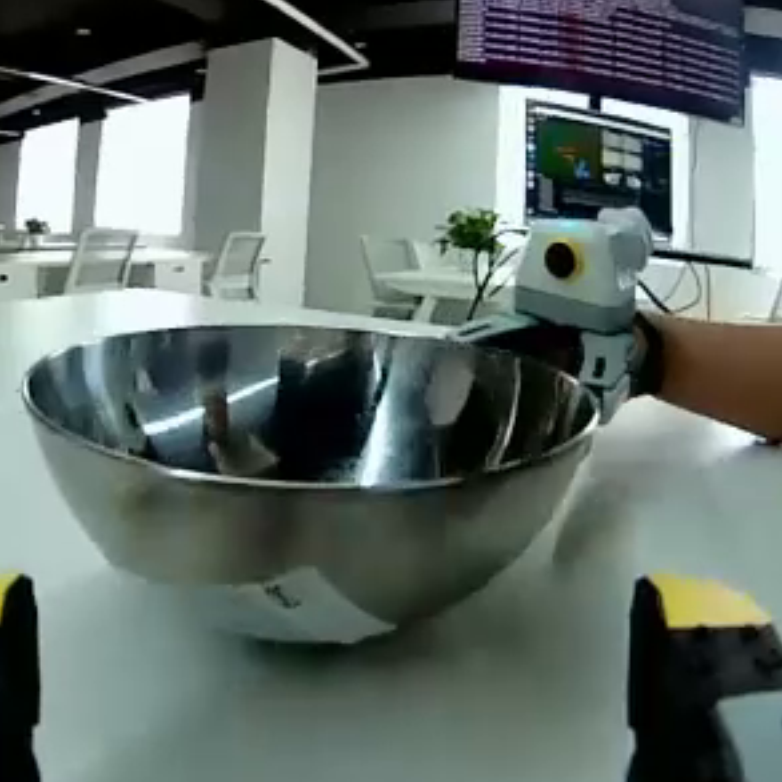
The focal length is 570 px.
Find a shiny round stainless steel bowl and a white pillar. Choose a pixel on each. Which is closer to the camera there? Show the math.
Shiny round stainless steel bowl: at (457, 428), depth ~ 23.8 cm
White pillar: at (249, 132), depth ~ 435.9 cm
Comparison: 23.8 < 435.9
Closer: shiny round stainless steel bowl
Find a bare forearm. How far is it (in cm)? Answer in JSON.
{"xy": [777, 380], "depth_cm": 32.0}
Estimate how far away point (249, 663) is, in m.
0.162
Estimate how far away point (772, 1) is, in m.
2.707
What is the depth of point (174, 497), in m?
0.110
